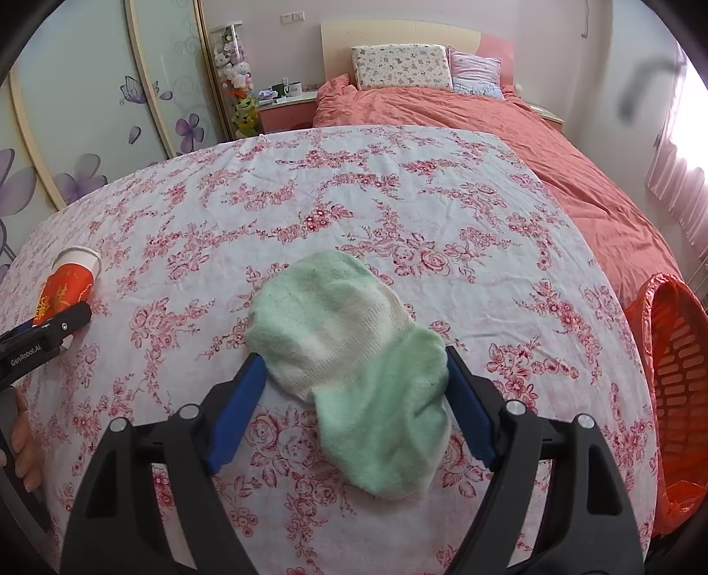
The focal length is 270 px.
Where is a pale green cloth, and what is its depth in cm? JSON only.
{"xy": [332, 334], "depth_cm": 12.3}
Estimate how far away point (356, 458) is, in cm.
8.9
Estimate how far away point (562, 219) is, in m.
0.18
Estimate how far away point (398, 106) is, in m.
1.16
